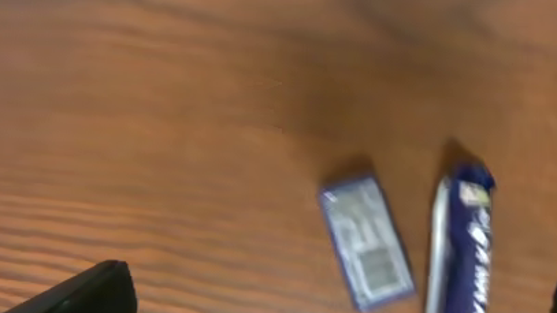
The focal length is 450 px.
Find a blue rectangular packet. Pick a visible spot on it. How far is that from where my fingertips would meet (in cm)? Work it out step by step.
Where the fingertips would meet: at (335, 286), depth ≈ 9.5 cm
Blue rectangular packet: at (456, 304), depth ≈ 25.9 cm
Forward = object depth − fingertip depth = 25.9 − 9.5 = 16.4 cm
Right of the fingertips ≈ 6.9 cm
Down from the fingertips ≈ 6.9 cm
Straight-line distance = √(forward² + right² + down²) = √(16.4² + 6.9² + 6.9²) = 19.1 cm
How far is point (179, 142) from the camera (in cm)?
31.5
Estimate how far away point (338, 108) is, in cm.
31.8
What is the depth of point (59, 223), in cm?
30.1
